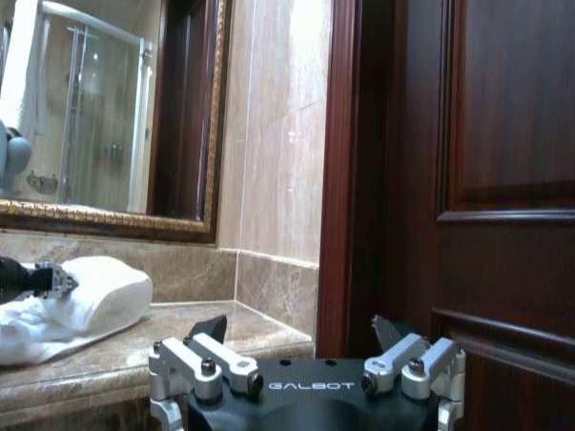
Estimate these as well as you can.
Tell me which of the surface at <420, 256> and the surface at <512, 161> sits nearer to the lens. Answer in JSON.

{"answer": "surface at <512, 161>"}

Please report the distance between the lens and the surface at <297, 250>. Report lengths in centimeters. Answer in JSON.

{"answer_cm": 73.9}

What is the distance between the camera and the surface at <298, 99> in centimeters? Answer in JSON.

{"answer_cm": 79.5}

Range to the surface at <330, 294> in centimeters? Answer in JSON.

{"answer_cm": 61.8}

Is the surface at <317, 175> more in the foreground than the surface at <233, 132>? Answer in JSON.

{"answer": true}

